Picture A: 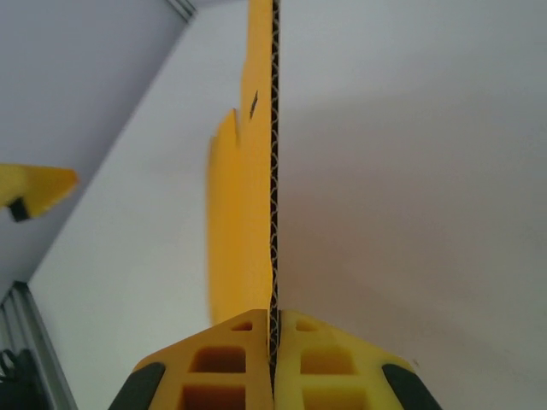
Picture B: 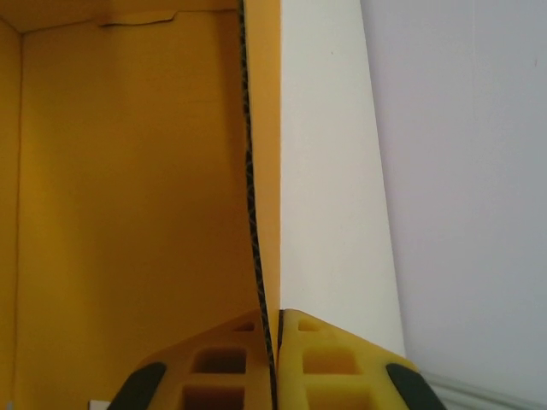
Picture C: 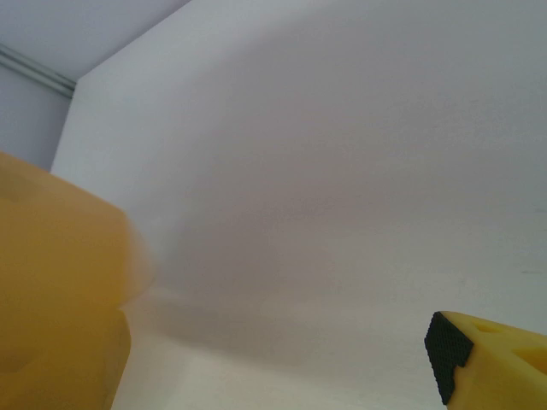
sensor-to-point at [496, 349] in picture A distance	0.22 m
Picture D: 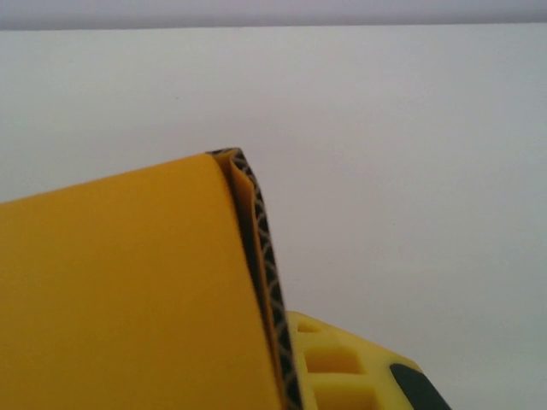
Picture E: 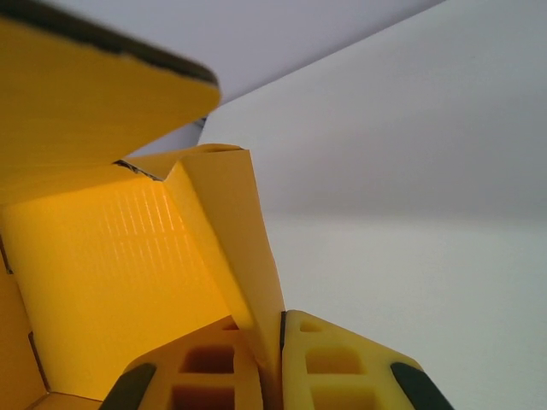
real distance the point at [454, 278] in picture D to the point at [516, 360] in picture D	0.06 m
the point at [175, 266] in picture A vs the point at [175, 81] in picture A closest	the point at [175, 266] in picture A
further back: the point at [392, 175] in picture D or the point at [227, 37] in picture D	the point at [227, 37] in picture D
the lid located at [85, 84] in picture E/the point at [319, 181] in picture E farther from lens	the point at [319, 181] in picture E
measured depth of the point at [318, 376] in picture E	0.06 m
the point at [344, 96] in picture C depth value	0.27 m
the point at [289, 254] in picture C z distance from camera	0.26 m
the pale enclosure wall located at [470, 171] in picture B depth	0.42 m
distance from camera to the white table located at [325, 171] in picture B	0.33 m
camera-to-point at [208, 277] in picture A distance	0.39 m
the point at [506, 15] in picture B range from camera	0.34 m
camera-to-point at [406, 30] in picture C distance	0.25 m
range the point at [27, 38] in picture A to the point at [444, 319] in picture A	0.77 m
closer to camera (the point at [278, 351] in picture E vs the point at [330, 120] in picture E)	the point at [278, 351] in picture E
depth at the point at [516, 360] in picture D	0.23 m
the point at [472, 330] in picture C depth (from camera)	0.08 m
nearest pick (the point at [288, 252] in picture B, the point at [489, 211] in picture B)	the point at [288, 252] in picture B
